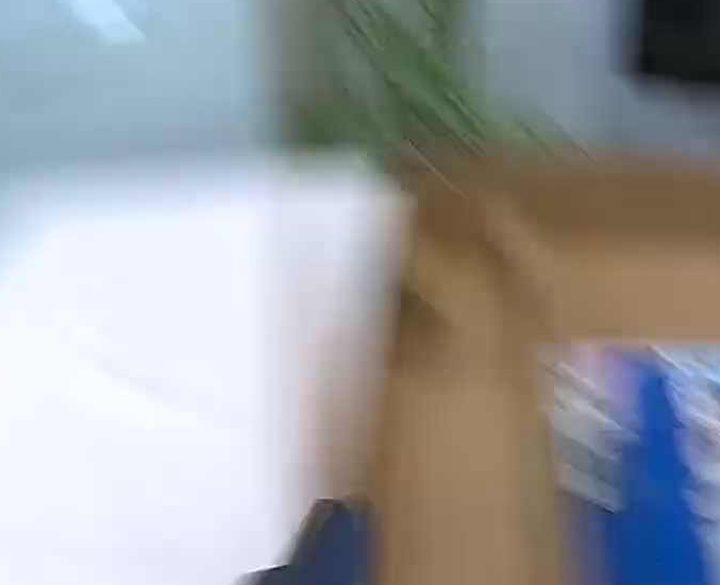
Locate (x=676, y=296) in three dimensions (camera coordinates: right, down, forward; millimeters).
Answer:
(226, 2, 430)

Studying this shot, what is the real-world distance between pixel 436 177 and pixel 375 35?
2.049 feet

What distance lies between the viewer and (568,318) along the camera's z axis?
0.43 meters

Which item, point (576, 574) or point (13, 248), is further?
point (13, 248)

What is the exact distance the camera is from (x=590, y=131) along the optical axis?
3.581 feet

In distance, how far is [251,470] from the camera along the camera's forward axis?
363 millimetres

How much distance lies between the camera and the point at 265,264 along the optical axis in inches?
21.06

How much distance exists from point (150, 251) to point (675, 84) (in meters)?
0.67

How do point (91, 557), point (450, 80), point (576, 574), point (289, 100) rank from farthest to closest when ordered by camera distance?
point (450, 80)
point (289, 100)
point (91, 557)
point (576, 574)

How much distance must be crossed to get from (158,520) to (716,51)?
815 mm

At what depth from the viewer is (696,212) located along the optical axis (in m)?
0.44

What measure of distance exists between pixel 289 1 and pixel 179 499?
64.9 cm

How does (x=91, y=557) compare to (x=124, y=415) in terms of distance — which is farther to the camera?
(x=124, y=415)

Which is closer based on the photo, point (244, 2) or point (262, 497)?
point (262, 497)

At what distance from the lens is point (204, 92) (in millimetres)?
793

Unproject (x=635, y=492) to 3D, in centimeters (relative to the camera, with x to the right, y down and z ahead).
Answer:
(10.1, 7.6, 22.2)

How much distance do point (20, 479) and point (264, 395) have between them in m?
0.18

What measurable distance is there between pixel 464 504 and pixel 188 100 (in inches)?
27.07

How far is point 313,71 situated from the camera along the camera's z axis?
897 mm

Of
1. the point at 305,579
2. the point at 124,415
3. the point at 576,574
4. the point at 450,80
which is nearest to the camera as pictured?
the point at 305,579

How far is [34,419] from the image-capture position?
42.4 centimetres

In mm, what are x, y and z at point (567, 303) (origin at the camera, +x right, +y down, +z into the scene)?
(144, 8, 440)

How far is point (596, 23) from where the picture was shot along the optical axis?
0.99 metres
